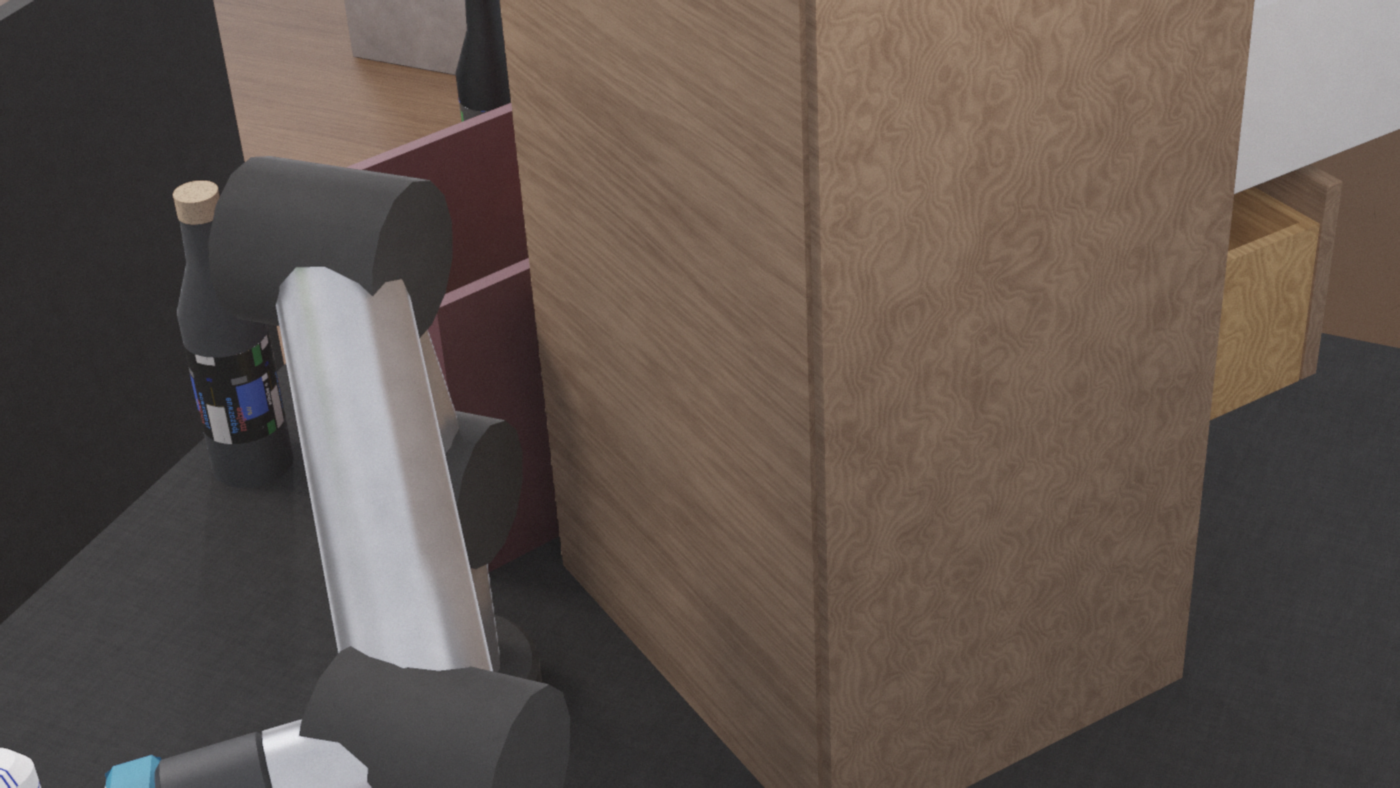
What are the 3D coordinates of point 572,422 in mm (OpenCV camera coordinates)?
(-81, 18, 1358)

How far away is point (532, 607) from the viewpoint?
1432 mm

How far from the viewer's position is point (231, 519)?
1528mm

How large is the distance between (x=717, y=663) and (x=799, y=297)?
32.9 cm

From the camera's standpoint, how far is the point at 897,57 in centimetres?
97.2

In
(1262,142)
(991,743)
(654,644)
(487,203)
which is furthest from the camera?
(487,203)

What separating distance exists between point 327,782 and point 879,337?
34.3 cm

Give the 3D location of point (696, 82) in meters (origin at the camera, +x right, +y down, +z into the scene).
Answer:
(-0.002, -0.153, 1.048)

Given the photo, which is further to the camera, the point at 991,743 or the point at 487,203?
the point at 487,203

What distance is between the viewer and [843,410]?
3.491 ft

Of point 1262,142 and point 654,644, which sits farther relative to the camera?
point 654,644

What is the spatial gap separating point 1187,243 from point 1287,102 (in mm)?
106

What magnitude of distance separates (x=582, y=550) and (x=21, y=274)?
2.233 ft

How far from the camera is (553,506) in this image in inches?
58.15

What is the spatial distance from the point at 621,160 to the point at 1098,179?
10.09 inches

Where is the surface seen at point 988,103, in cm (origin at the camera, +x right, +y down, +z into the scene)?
(13.7, -13.8, 101.6)

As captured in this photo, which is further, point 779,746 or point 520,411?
point 520,411

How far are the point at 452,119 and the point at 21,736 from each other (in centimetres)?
242.0

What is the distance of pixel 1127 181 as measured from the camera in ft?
3.59

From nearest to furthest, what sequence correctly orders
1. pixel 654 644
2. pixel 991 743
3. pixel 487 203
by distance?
1. pixel 991 743
2. pixel 654 644
3. pixel 487 203

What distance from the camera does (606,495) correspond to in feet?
4.43

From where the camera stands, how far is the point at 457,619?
3.193ft

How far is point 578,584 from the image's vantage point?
1449 millimetres
